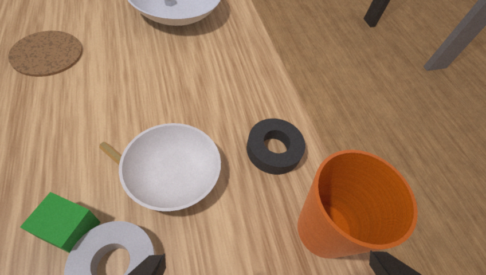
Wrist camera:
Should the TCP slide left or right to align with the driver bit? left
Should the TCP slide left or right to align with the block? left
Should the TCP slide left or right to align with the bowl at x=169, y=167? left
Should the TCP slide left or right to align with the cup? right
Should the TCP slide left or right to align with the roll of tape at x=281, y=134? right
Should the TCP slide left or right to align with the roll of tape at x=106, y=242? left
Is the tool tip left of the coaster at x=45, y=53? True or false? false
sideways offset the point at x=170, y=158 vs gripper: 9.3 cm left
